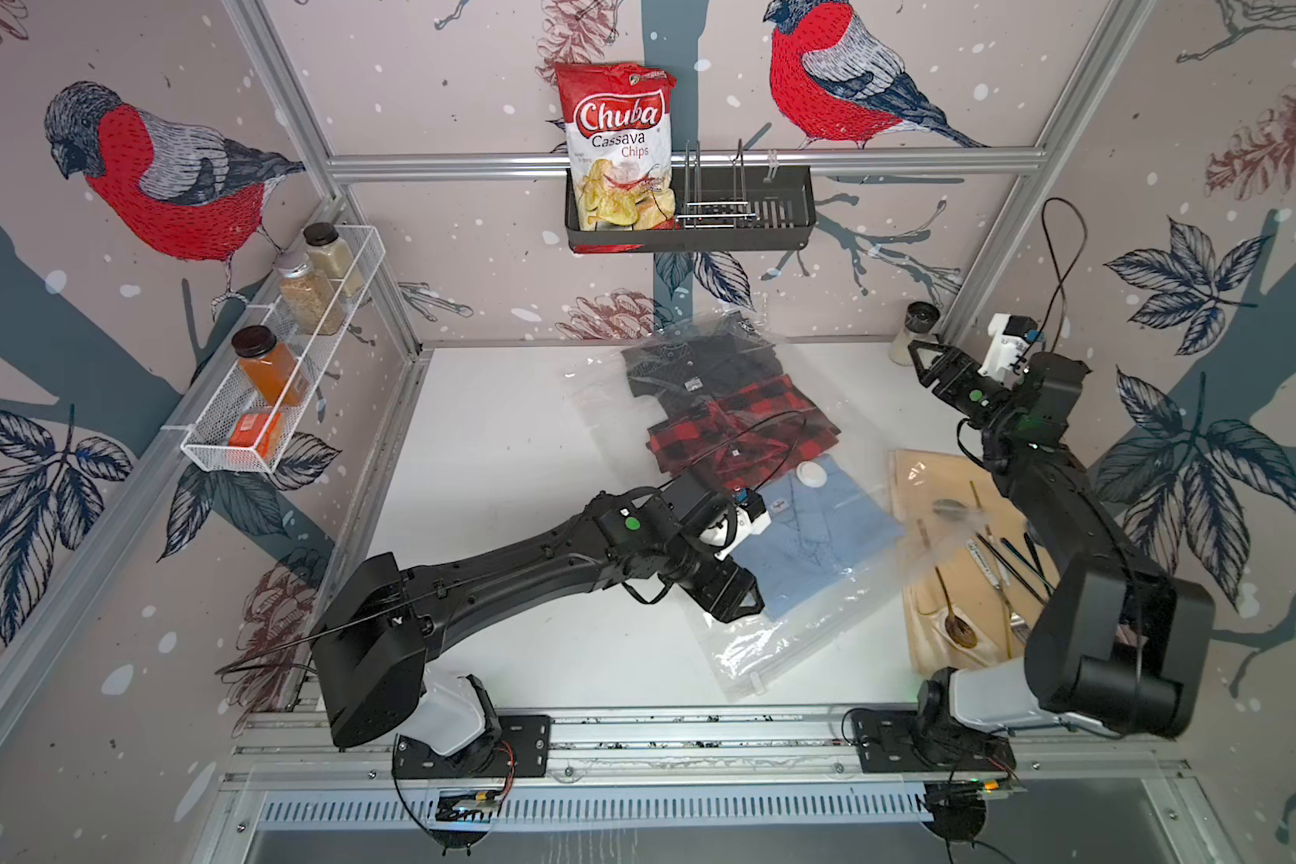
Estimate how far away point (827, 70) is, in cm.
88.3
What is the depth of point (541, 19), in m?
0.821
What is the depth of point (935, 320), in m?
1.116
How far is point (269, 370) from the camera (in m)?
0.679
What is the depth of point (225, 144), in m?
0.768
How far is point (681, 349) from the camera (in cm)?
116.3
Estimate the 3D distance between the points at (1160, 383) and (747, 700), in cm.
70.8
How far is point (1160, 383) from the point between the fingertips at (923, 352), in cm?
29.6
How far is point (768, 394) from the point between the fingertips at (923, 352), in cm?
32.1
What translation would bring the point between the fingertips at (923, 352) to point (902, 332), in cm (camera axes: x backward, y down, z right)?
-30.5, -6.1, 10.6
